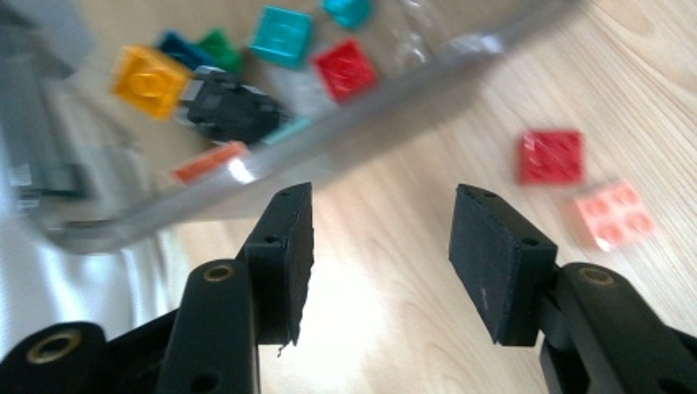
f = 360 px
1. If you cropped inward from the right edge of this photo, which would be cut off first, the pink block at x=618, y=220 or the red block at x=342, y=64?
the pink block
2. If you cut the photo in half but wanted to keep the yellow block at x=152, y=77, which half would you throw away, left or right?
right
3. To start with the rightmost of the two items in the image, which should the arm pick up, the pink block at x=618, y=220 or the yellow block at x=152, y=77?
the pink block
